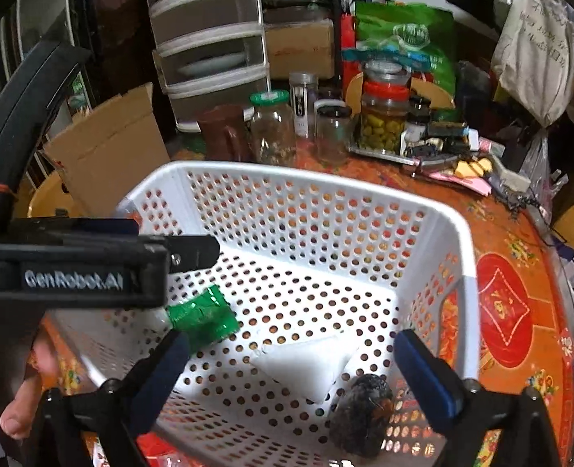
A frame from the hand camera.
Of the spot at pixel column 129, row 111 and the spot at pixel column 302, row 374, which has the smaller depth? the spot at pixel column 302, row 374
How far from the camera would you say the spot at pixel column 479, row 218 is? 33.5 centimeters
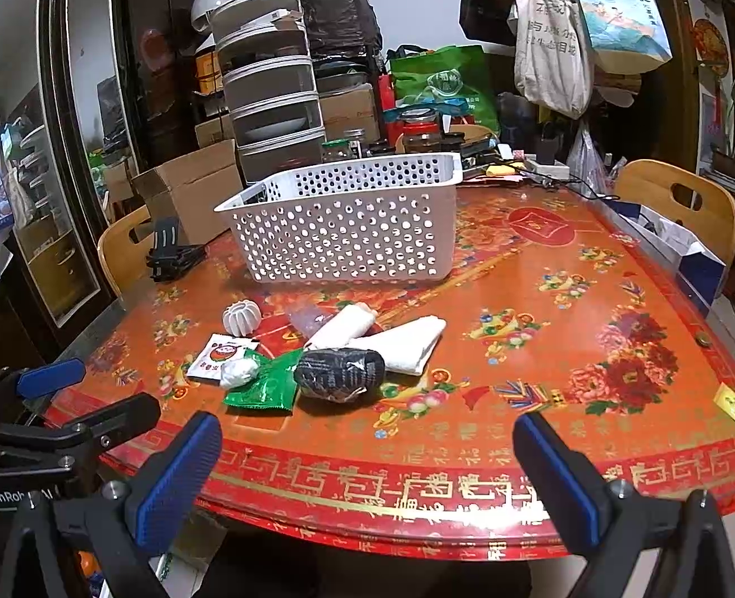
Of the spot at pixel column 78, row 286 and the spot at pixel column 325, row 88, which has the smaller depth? the spot at pixel column 78, row 286
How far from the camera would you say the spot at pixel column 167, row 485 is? 6.7 centimeters
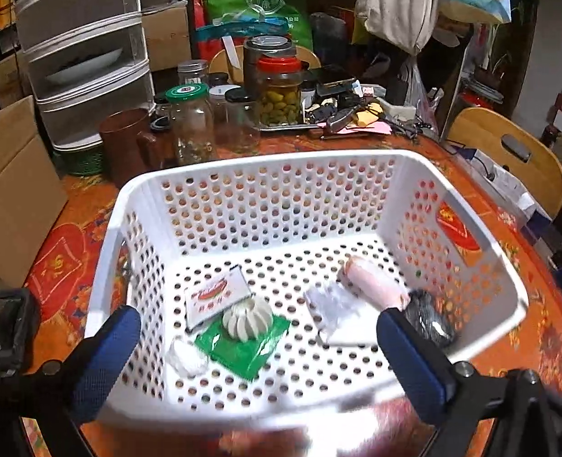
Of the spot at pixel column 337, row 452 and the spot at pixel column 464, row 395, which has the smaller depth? the spot at pixel column 464, row 395
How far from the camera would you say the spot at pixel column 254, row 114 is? 44.8 centimeters
